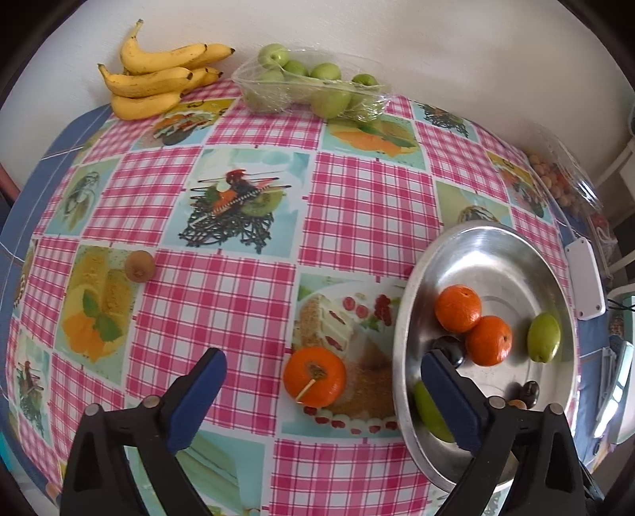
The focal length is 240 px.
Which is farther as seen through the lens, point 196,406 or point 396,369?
point 396,369

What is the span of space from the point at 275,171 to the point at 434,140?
215 mm

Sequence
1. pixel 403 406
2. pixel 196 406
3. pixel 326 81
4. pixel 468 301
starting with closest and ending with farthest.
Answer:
pixel 196 406, pixel 403 406, pixel 468 301, pixel 326 81

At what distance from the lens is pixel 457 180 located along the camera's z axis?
9.01 inches

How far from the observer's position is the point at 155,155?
0.675 ft

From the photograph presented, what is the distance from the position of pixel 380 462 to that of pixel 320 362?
94 millimetres

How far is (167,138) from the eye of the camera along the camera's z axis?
21.5cm

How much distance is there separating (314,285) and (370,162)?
0.464 ft

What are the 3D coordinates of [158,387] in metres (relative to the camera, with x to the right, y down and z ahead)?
(-0.118, 0.079, 0.136)

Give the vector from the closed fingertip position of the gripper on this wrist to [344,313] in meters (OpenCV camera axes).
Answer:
(0.016, -0.011, 0.039)

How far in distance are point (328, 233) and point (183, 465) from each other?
21.5 cm

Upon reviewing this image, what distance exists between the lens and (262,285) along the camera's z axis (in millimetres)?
171

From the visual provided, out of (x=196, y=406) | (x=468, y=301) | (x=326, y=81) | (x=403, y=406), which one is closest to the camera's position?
(x=196, y=406)

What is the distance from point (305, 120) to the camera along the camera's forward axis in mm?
237

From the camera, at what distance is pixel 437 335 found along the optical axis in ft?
0.552

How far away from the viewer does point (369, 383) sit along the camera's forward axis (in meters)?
0.155

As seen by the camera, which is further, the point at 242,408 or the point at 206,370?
the point at 242,408

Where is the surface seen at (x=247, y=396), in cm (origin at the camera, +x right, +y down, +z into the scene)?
(-5.0, 7.8, 14.4)

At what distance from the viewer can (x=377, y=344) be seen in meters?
0.165

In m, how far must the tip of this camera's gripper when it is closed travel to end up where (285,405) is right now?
0.056

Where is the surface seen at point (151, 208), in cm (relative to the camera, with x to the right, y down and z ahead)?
(-16.2, -6.8, 18.4)

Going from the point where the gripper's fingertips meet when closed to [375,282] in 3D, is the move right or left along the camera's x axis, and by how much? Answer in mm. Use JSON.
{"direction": "right", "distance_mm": 41}

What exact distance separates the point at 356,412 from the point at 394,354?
53 mm

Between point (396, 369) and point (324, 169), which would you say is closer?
point (396, 369)

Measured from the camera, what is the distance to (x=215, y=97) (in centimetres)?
25.6

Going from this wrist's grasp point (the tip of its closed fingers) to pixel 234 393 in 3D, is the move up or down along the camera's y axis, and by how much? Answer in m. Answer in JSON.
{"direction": "down", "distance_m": 0.042}

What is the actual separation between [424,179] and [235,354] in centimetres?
23.7
